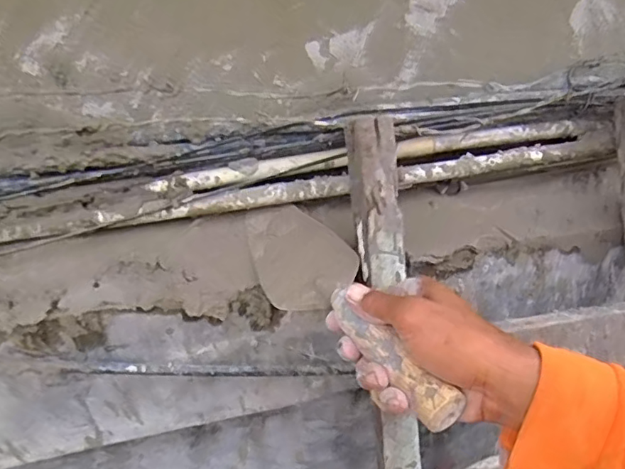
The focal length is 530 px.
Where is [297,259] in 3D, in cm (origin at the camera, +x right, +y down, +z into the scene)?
(-1.2, 2.5, 52.9)

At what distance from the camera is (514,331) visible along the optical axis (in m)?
0.481

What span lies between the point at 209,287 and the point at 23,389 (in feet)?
0.620

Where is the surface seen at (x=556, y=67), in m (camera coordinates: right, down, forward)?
(0.309, -0.212, 0.641)

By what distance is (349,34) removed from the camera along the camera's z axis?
1.919 feet

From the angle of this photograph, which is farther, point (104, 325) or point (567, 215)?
point (567, 215)

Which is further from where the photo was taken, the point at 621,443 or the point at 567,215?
the point at 567,215

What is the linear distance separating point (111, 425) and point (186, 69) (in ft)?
1.210

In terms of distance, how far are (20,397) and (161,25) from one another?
37.9 cm

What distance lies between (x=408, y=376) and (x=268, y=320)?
223mm

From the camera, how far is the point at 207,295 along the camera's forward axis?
1.709ft

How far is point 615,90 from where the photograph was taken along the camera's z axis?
1.989 ft

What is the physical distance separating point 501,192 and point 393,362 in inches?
13.52

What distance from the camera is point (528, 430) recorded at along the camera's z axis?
0.327 metres

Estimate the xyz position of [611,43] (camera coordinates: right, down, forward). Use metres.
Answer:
(0.391, -0.251, 0.655)

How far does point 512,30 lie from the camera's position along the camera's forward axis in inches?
24.26

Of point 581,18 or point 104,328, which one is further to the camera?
point 581,18

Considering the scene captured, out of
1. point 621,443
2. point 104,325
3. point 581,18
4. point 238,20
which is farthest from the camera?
point 581,18

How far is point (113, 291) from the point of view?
0.517 meters

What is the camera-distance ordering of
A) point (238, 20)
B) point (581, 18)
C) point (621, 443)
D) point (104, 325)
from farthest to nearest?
point (581, 18) > point (238, 20) > point (104, 325) > point (621, 443)

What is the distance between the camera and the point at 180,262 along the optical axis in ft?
1.779

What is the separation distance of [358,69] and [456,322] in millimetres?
357

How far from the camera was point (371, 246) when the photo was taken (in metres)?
0.495
